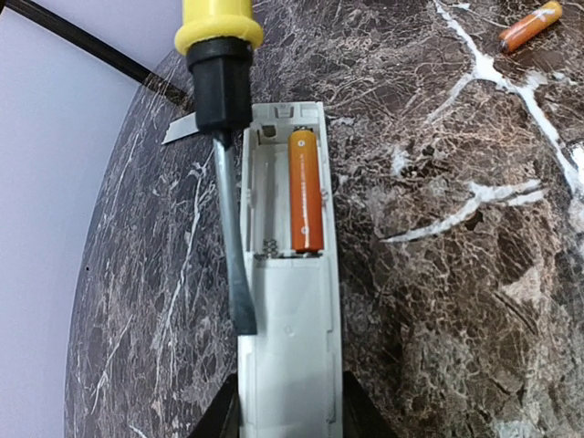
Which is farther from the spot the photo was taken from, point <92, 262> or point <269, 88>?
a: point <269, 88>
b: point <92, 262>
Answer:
b
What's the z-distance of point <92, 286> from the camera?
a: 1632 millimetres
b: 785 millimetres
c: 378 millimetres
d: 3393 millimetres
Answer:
c
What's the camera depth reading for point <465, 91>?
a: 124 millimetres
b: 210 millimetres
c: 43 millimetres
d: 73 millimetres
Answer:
a
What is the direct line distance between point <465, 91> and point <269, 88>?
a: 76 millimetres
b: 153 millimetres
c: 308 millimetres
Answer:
b
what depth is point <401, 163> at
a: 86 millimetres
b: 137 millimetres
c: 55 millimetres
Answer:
b
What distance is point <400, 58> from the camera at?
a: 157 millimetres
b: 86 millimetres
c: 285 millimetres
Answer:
a
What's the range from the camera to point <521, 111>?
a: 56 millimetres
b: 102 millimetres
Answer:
b
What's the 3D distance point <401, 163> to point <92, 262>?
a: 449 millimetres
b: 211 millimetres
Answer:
a
